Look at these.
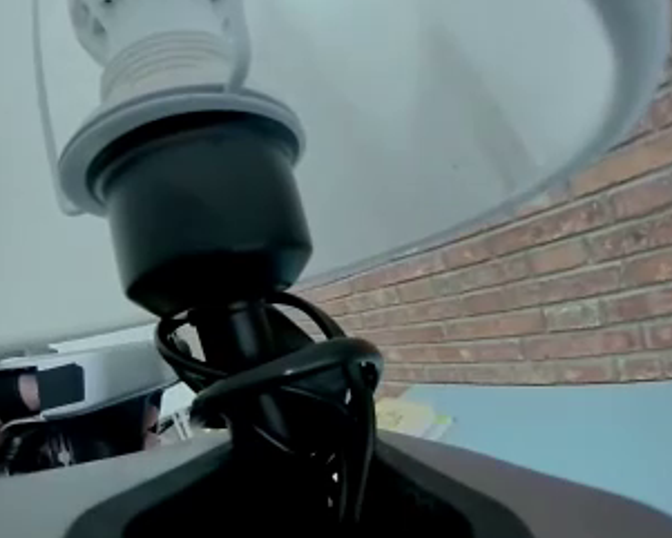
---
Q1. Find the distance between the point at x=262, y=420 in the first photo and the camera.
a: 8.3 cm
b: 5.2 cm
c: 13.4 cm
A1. a

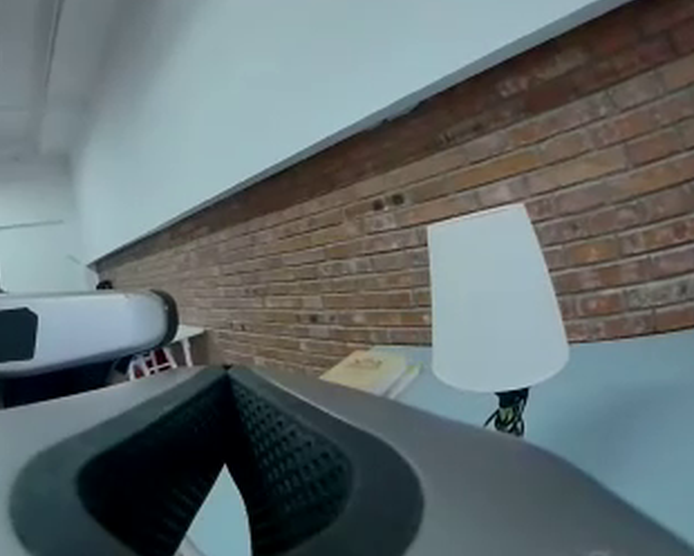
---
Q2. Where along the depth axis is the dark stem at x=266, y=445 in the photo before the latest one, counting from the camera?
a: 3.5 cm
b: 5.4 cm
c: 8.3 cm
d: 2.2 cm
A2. c

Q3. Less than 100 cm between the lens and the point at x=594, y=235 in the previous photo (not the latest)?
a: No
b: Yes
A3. b

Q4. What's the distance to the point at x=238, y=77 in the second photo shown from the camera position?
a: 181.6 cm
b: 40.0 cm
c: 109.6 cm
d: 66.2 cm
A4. c

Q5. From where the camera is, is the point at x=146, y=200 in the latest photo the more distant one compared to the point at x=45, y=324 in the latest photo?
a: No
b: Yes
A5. b

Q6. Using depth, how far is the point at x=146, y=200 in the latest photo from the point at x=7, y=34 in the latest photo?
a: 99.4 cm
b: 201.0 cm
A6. b

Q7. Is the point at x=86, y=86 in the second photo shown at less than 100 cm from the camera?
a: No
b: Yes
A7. a

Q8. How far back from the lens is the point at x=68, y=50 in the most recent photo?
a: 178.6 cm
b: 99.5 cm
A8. a

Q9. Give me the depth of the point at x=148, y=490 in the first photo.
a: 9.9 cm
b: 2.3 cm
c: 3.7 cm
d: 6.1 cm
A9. d

